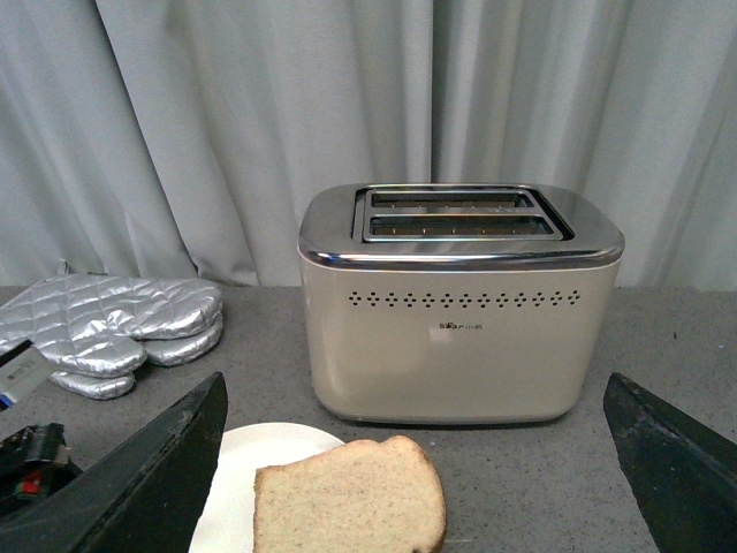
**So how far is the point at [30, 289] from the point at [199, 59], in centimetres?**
approximately 35.9 cm

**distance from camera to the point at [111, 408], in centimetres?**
approximately 45.1 cm

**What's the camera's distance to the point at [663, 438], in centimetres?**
approximately 8.1 cm

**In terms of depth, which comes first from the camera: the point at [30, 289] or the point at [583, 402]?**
the point at [583, 402]

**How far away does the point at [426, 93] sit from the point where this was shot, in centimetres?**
approximately 49.6 cm

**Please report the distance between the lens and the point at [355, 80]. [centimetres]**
approximately 48.5 cm

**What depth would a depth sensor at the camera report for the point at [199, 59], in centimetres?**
approximately 47.5 cm

